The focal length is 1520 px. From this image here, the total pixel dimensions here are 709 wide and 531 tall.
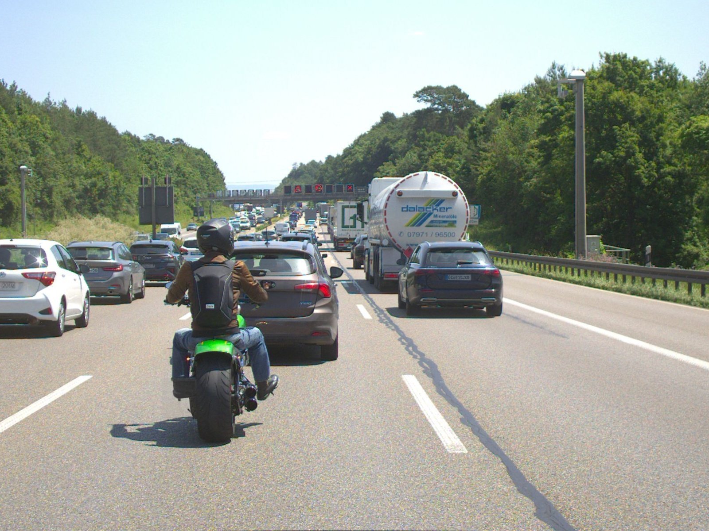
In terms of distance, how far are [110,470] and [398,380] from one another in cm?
658

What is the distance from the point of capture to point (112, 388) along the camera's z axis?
15278 millimetres

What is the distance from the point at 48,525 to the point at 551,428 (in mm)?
5290

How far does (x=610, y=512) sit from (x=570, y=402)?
564cm

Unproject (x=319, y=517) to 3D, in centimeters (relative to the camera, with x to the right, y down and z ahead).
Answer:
(-19, 136, 828)

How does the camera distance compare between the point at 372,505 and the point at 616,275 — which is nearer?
the point at 372,505

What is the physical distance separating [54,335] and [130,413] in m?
10.6

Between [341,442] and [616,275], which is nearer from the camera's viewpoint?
[341,442]

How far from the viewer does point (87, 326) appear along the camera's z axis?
2536 centimetres

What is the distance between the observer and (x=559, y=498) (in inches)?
352

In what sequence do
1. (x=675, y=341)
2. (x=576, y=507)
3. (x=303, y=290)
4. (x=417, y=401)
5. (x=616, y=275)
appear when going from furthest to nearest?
(x=616, y=275), (x=675, y=341), (x=303, y=290), (x=417, y=401), (x=576, y=507)

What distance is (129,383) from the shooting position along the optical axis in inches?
617

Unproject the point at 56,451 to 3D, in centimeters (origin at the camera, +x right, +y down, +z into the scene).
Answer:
(-212, 131, 1076)

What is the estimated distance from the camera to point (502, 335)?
2379 centimetres

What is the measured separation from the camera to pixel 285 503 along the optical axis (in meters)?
8.76

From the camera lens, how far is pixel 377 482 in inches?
374

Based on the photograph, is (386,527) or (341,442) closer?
(386,527)

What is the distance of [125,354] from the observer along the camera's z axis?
64.4 feet

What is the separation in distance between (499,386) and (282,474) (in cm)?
621

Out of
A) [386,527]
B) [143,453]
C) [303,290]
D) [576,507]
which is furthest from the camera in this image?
[303,290]

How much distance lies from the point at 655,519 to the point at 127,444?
14.0 ft

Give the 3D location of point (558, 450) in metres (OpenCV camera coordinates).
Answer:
(1.49, 1.34, 11.10)

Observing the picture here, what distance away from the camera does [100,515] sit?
8341 mm
